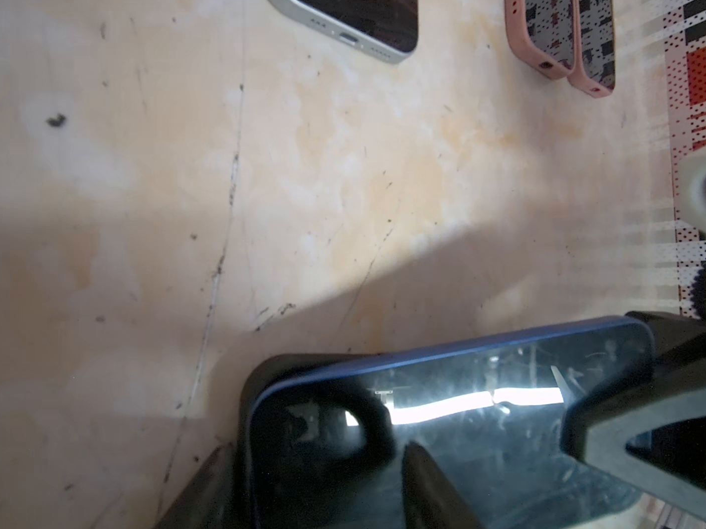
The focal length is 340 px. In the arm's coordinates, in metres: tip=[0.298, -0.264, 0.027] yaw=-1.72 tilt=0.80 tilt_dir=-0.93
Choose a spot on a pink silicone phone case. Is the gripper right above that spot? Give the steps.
Pink silicone phone case: pixel (524, 48)
Going straight down, the gripper lands at: (316, 469)
Offset right in the image ≈ 0.153 m
Offset up in the image ≈ 0.182 m
Image right, in the arm's axes = (cos(yaw), sin(yaw)) = (cos(-1.72), sin(-1.72)) = (-0.149, -0.989)
Image up, in the arm's axes = (-sin(yaw), cos(yaw)) = (0.989, -0.149)
Move = offset right × image right + offset up × image up = 0.153 × (-0.149, -0.989) + 0.182 × (0.989, -0.149) = (0.157, -0.178) m
New position = tip + move = (0.298, -0.264) + (0.157, -0.178) = (0.455, -0.442) m
Distance to move = √(0.157² + (-0.178)²) = 0.237 m
Lined up (within 0.02 m)? 0.237 ≥ 0.02, so no
